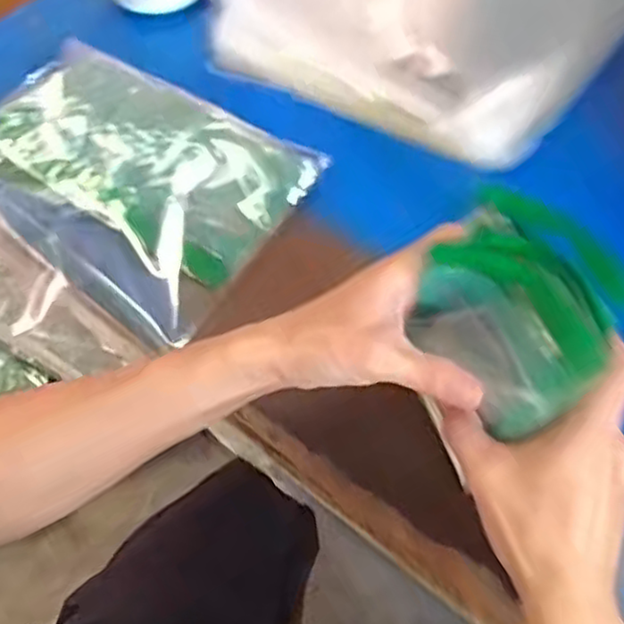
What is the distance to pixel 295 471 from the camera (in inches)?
19.27

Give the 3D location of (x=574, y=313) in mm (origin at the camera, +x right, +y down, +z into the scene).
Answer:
(129, 1, 353)

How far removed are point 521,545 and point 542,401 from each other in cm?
7.6

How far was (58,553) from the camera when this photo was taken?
1.193m

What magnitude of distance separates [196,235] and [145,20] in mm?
298

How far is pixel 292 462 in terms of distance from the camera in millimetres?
489

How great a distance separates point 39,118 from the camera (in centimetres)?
64.6

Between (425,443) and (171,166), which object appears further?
(171,166)

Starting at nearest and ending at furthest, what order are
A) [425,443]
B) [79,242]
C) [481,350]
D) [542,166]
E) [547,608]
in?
[547,608] < [481,350] < [425,443] < [79,242] < [542,166]

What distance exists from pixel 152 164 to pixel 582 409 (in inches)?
16.05

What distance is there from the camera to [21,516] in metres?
0.409

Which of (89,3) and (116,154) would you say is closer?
(116,154)

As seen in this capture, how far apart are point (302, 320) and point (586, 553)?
195 mm

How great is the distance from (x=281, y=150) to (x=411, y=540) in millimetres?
339

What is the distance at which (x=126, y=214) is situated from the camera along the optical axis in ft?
1.954

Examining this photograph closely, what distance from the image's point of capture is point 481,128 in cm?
61.8

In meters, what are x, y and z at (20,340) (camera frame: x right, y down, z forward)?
(-0.259, 0.026, 0.627)

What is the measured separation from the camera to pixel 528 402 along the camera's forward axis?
0.378 metres

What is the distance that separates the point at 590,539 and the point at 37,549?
1085 mm

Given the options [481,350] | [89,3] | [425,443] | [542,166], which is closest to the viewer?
[481,350]

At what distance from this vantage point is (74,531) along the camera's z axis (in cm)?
120.9

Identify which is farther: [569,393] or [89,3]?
[89,3]

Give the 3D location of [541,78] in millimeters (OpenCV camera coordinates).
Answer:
(190, -193, 612)
